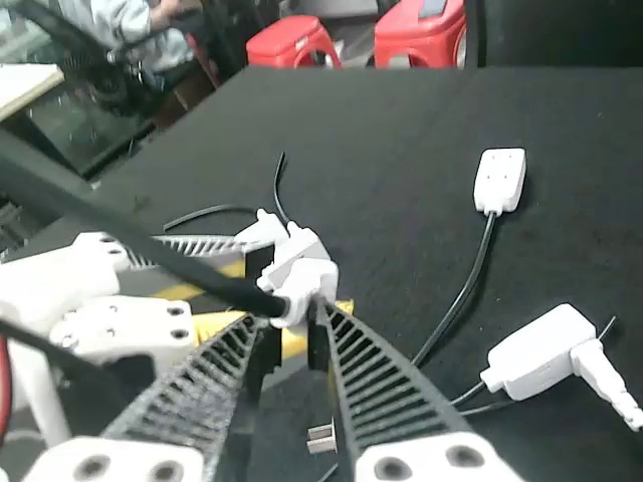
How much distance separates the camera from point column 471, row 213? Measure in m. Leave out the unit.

0.313

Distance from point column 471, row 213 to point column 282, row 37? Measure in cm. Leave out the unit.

146.9

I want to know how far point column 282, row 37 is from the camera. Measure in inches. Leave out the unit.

63.0

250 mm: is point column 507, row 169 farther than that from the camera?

Yes.

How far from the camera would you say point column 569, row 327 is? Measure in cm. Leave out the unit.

21.8

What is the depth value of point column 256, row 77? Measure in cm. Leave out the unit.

57.5

